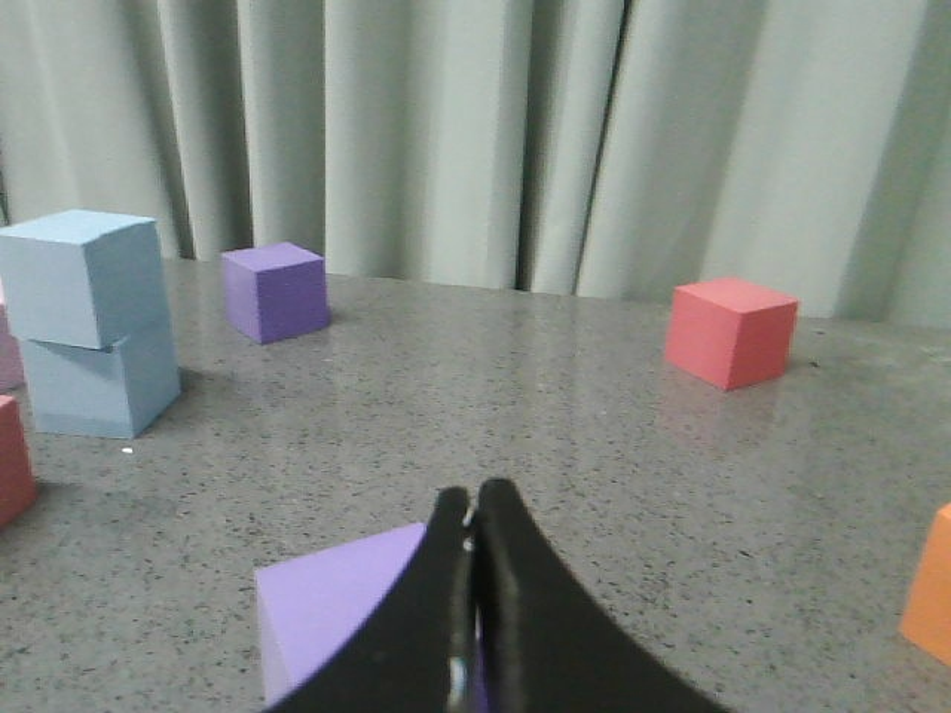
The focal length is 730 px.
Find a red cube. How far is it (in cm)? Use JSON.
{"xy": [731, 326], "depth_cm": 50.0}
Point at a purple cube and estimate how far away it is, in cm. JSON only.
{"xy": [275, 282], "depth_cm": 55.9}
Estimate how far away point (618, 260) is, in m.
0.687
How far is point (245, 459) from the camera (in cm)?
41.8
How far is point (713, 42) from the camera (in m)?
0.627
